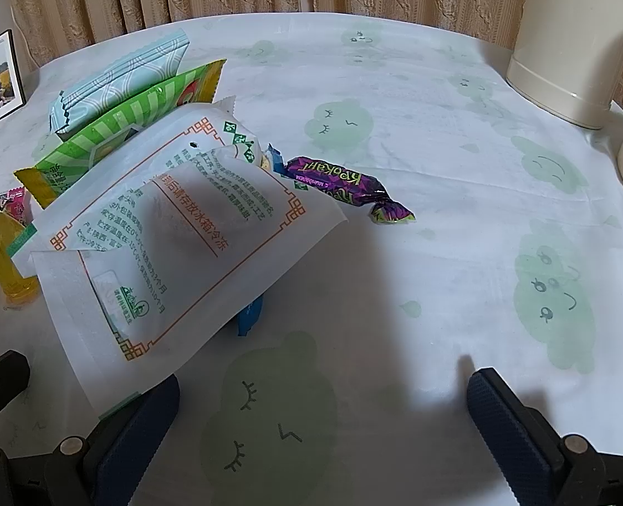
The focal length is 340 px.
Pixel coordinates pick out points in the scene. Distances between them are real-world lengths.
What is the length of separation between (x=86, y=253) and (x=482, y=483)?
155 mm

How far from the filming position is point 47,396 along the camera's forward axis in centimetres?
10.3

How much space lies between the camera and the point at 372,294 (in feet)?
0.426

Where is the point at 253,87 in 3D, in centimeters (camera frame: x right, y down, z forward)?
(-4.9, -13.8, 25.8)

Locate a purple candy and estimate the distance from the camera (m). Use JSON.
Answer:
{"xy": [345, 186], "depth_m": 0.158}

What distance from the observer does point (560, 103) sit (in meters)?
0.238

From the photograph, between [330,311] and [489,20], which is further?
[489,20]

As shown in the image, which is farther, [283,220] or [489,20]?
[489,20]

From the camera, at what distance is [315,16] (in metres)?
0.342

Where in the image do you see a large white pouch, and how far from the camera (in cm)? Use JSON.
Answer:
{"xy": [181, 252], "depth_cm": 10.1}

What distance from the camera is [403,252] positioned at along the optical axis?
0.471 feet

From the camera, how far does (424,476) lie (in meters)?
0.086

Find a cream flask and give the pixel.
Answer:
(580,14)

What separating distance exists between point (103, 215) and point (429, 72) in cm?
30.2

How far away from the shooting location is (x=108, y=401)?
0.078 meters

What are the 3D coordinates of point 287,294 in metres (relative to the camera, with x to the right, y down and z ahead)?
(-0.009, 0.016, 0.131)

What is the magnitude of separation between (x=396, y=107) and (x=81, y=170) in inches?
8.24

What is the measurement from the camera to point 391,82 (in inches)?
10.25

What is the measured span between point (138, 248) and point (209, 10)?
0.928 metres
